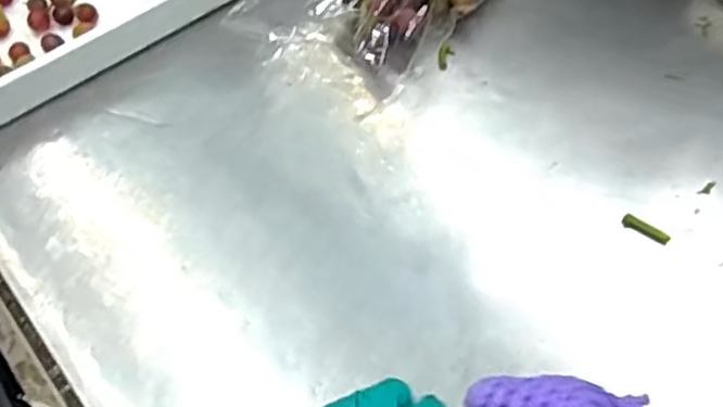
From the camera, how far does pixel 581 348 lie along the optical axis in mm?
612

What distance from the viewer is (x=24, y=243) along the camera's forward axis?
0.665 meters

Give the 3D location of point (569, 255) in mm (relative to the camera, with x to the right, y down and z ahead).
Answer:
(180, 44, 652)

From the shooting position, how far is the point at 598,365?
0.603 meters

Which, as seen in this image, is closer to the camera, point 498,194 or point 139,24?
point 498,194

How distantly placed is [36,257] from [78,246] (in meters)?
0.037

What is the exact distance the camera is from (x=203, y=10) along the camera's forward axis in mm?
801

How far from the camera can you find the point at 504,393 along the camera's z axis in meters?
0.354

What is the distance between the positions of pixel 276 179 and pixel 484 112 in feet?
0.720

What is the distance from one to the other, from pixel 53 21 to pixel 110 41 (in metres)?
0.070

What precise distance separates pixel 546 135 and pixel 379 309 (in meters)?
0.246

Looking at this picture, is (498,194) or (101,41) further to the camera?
(101,41)

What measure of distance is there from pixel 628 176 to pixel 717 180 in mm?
78

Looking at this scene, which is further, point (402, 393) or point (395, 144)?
point (395, 144)

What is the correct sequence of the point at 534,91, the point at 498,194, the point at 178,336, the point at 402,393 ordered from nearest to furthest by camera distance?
the point at 402,393 < the point at 178,336 < the point at 498,194 < the point at 534,91

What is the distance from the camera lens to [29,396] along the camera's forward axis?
0.569 meters

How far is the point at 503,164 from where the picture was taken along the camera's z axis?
0.704 m

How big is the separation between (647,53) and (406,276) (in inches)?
14.50

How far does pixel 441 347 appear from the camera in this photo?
60.8cm

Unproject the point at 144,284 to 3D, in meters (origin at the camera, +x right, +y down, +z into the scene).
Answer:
(-0.189, 0.070, 0.642)

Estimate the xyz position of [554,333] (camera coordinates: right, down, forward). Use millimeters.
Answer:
(157, 105, 618)

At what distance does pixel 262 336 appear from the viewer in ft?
2.033

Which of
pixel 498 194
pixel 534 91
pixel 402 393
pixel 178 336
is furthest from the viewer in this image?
pixel 534 91
